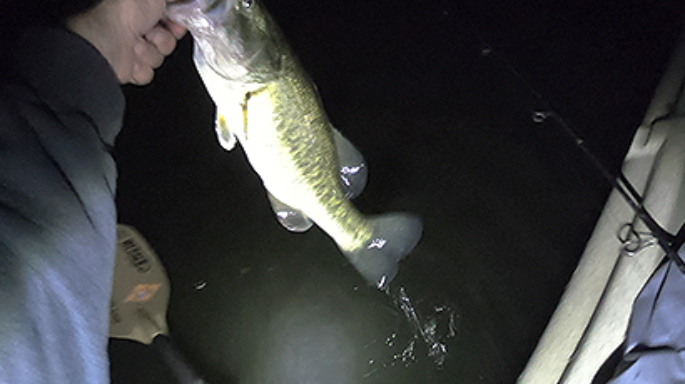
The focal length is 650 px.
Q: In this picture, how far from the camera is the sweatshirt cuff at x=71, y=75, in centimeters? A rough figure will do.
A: That's 53 cm.
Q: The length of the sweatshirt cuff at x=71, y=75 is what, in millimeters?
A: 110 mm end to end.
